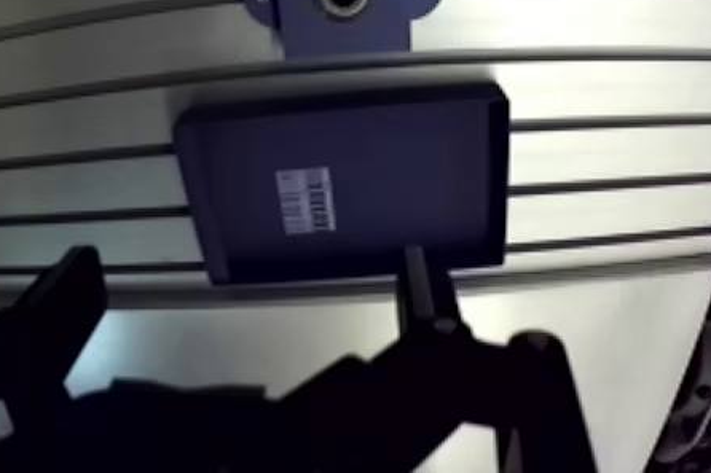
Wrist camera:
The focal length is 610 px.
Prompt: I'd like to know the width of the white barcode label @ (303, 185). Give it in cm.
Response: roughly 3.6 cm

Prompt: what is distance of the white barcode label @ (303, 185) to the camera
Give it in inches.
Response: roughly 16.3 in

